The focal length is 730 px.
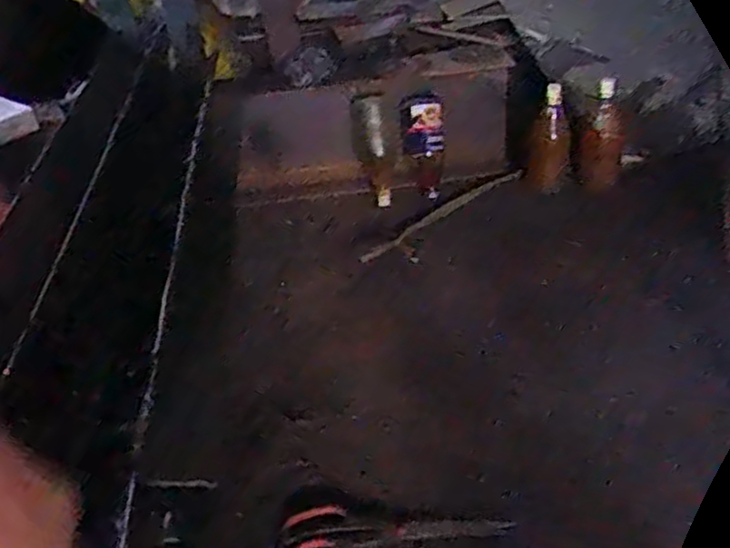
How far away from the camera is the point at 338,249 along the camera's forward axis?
3.641ft

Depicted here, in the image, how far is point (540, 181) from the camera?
1.17 meters

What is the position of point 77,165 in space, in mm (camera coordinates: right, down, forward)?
(-481, -181, 1215)

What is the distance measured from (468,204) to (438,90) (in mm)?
196

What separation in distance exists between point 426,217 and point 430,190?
6.2 centimetres

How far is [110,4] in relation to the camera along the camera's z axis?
108.0cm

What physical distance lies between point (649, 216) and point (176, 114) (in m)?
0.78

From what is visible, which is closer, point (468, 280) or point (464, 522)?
point (464, 522)

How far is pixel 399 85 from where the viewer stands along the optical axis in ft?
3.96

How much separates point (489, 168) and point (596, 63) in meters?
0.34

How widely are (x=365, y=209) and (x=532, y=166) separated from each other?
286 mm

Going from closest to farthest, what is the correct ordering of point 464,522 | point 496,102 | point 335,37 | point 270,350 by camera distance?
1. point 464,522
2. point 270,350
3. point 496,102
4. point 335,37

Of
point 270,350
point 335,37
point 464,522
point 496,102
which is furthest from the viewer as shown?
point 335,37

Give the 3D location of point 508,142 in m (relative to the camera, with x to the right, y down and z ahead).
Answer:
(0.228, -0.208, 1.152)

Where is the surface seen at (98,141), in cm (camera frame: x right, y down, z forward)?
(-44.2, -22.1, 120.4)

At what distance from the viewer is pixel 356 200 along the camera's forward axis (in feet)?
4.10

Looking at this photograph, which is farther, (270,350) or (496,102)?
(496,102)

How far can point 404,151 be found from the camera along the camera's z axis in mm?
1223

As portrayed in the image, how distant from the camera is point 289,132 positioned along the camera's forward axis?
122.5 cm

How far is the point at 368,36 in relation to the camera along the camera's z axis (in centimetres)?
144.3

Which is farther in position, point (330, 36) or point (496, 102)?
point (330, 36)

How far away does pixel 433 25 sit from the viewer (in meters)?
1.42

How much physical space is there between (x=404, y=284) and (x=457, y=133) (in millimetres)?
282
